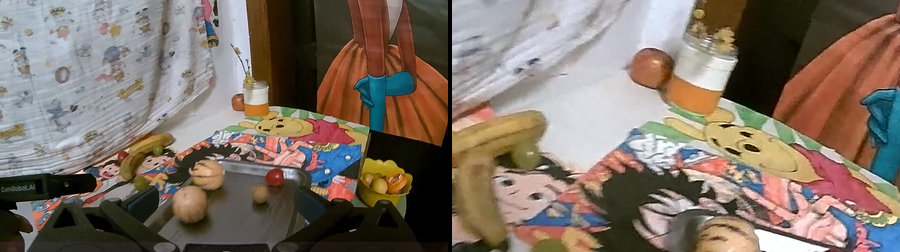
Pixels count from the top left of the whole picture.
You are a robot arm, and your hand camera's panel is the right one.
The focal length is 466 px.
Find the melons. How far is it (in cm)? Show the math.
Position in the image: (727, 250)
Endpoints: (693, 250), (759, 250)
Span in the image = 759 - 693 = 66 px
Physical span ≈ 4.9 cm
Distance from the camera = focal length * physical span / span in the image = 466 * 4.9 / 66 = 34.6 cm
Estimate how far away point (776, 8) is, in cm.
87.5
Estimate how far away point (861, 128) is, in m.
0.884
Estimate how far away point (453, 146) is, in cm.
35.5
